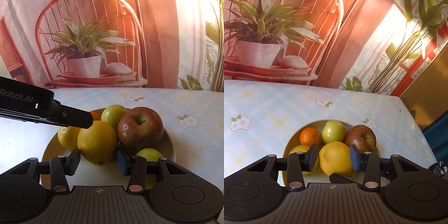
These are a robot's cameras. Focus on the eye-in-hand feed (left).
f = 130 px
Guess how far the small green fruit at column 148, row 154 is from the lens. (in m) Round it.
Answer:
around 0.13 m
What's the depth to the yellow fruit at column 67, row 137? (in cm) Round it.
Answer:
around 18 cm
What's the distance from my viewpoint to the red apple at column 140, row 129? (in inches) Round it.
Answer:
around 6 in
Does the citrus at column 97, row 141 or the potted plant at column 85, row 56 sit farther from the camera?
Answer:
the potted plant
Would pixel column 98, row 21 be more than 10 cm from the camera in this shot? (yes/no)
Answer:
yes
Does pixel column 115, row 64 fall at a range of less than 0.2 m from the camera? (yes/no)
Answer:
no
